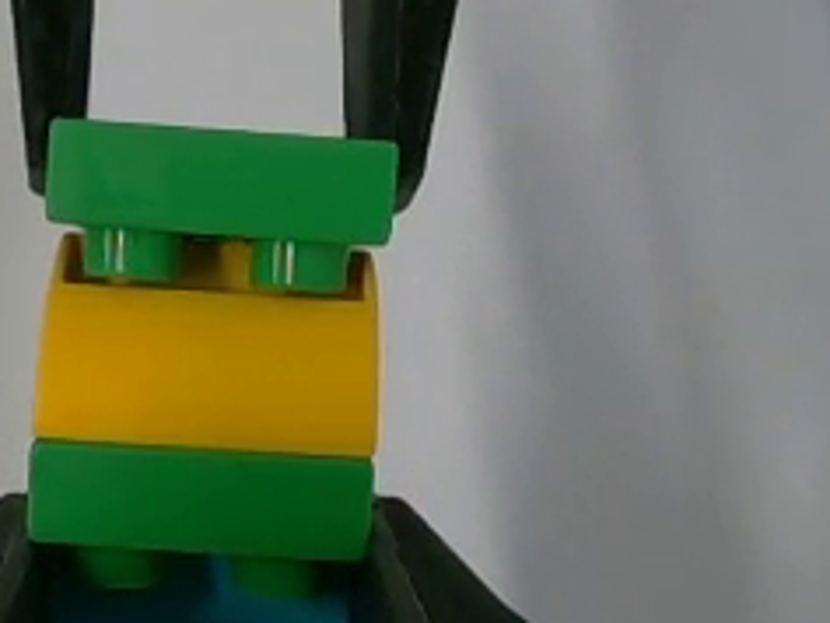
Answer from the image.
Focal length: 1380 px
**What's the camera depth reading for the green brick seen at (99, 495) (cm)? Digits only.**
12.6

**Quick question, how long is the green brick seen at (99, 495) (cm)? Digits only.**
3.1

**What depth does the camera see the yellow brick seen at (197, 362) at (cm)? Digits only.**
12.6

